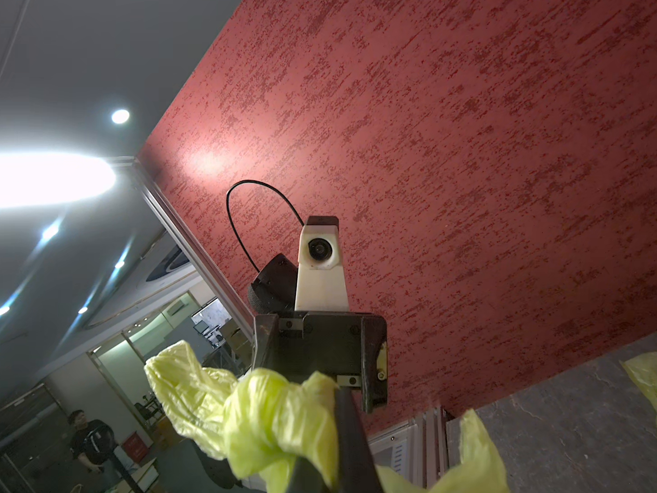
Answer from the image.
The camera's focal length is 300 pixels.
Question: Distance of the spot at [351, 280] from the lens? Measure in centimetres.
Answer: It's about 70.7 cm away.

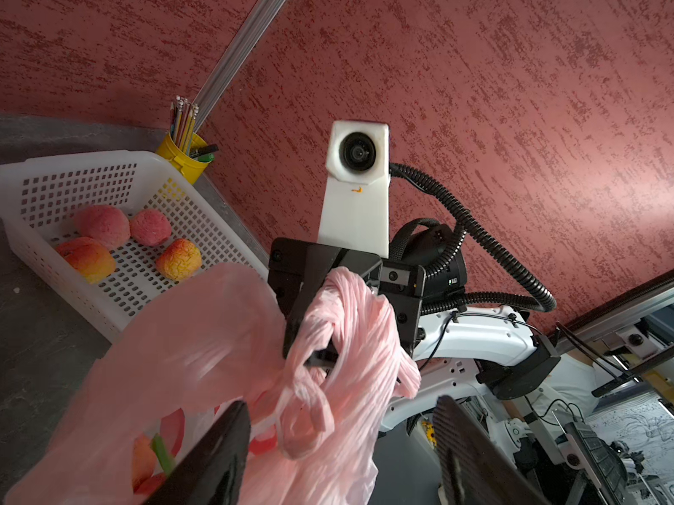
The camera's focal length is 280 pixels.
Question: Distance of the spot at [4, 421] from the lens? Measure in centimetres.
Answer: It's about 29.7 cm away.

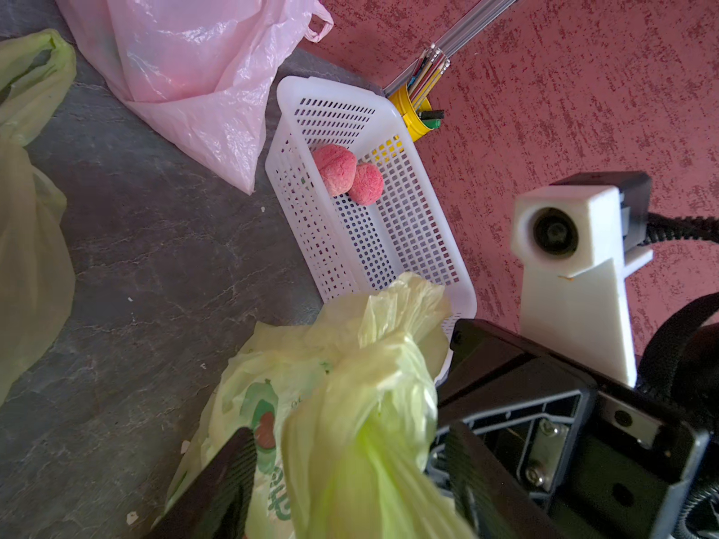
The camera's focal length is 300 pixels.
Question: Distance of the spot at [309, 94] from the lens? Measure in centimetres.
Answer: It's about 34.2 cm away.

